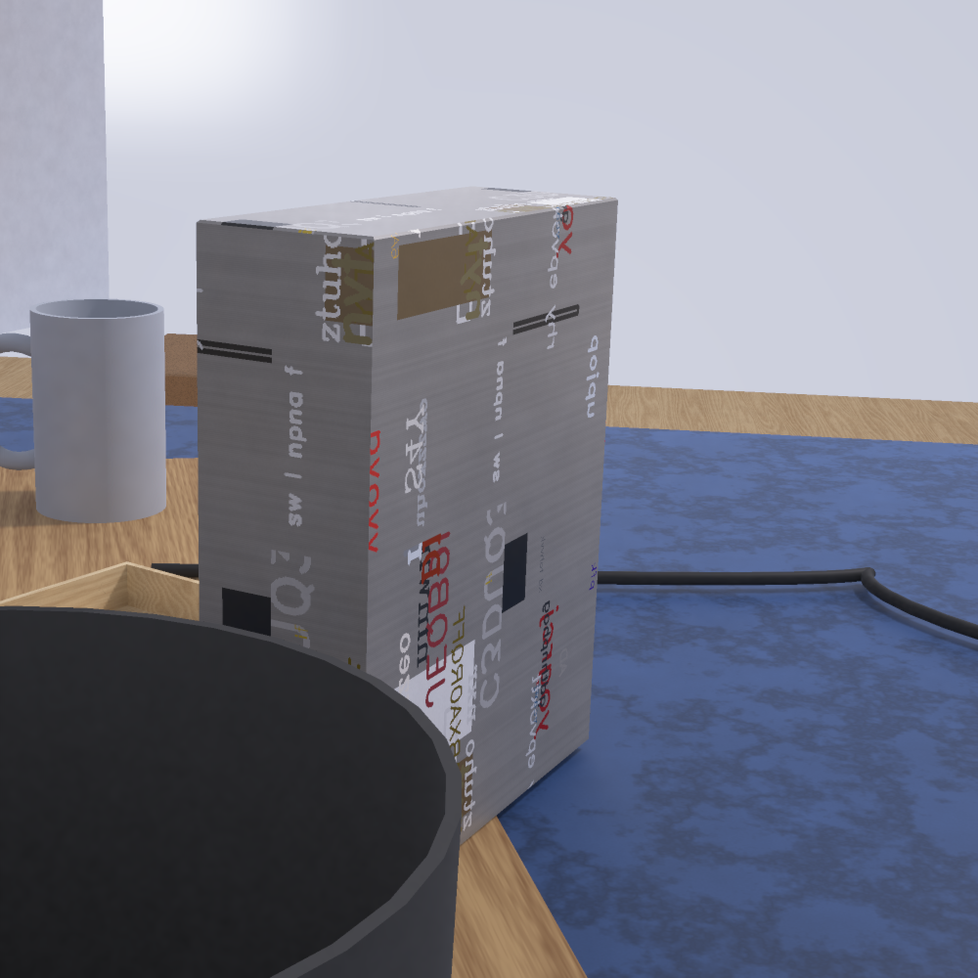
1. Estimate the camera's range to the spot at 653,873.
54.2 centimeters
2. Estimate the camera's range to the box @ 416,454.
48.3 centimeters
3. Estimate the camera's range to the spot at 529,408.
54.6 centimeters
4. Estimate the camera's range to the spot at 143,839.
42.1 centimeters
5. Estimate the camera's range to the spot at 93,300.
92.5 centimeters
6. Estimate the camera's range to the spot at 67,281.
600.2 centimeters
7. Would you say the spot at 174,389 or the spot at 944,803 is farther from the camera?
the spot at 174,389
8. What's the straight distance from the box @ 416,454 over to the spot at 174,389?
321.4 centimeters
